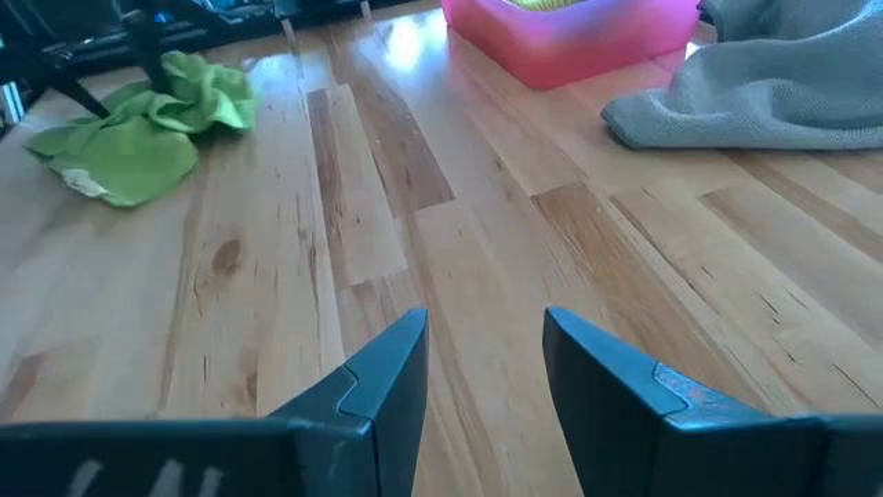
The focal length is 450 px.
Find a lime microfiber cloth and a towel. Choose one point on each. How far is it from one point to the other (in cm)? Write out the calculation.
Lime microfiber cloth: pixel (120, 158), depth ≈ 35.6 cm
Towel: pixel (777, 89), depth ≈ 29.2 cm
Gap in the image plane ≈ 47.9 cm
Depth gap = 35.6 - 29.2 = 6.4 cm
Straight-line distance = √(gap in the image plane² + depth gap²) = √(47.9² + 6.4²) = 48.3 cm
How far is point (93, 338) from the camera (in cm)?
25.2
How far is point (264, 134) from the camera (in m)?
0.404
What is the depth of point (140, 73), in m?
0.546
